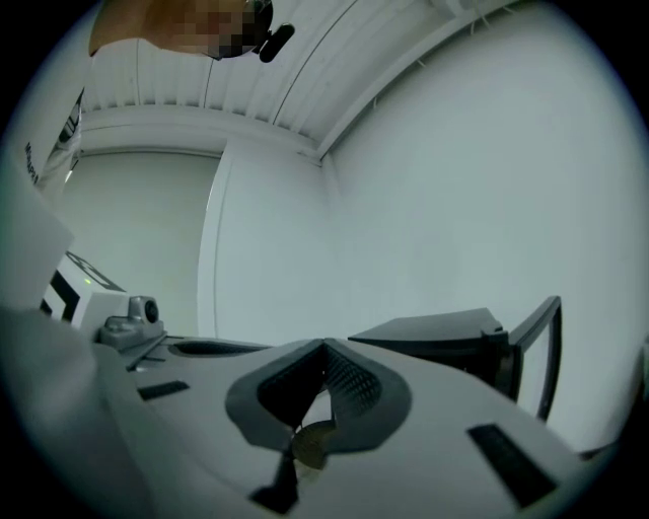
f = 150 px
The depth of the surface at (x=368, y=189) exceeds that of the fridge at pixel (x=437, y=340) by 82.9 cm.
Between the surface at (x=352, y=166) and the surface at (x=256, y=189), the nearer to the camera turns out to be the surface at (x=256, y=189).
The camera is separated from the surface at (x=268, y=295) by 90.1 cm.
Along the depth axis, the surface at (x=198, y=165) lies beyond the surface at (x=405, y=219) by 19.1 cm.
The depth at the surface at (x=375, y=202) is 102.5 cm.
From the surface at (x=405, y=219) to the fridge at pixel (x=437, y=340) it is 76.1 cm.
